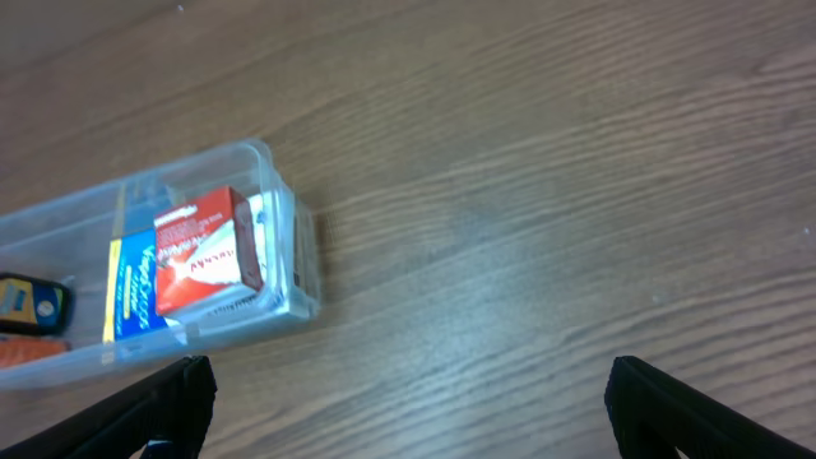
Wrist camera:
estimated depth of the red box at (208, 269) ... 30.4 cm
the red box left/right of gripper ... left
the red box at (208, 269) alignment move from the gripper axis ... left by 14.6 cm, then down by 8.3 cm
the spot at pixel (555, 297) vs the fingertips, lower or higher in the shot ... higher
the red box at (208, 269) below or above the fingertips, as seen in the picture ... above
